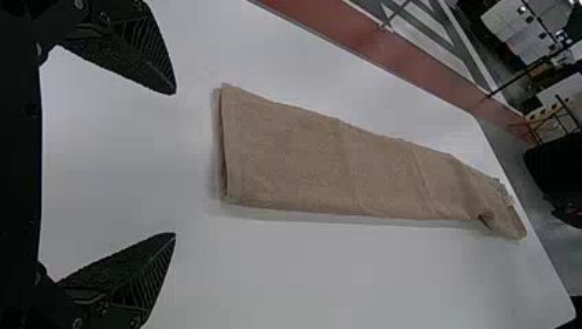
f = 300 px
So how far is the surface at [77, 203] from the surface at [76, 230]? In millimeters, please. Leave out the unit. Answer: 23
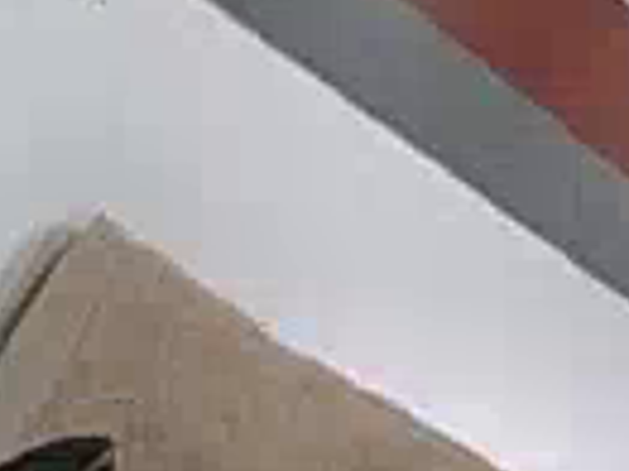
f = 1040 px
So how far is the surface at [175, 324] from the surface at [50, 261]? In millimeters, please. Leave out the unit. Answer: 43
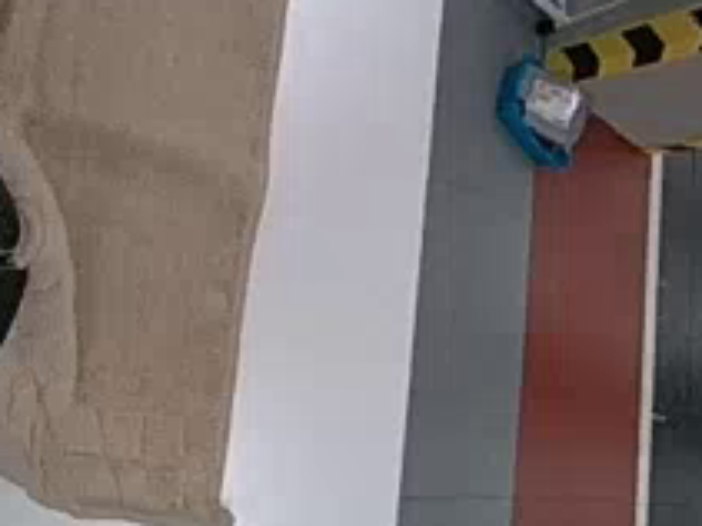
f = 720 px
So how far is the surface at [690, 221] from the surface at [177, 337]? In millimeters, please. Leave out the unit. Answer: 3271
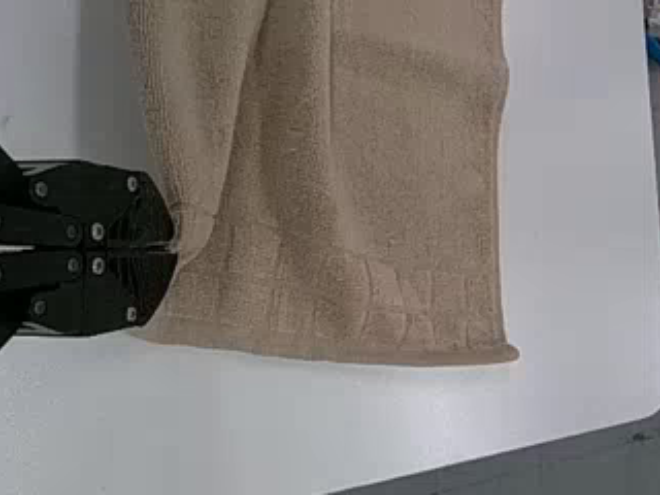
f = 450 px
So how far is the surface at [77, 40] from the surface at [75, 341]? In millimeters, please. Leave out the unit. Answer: 152
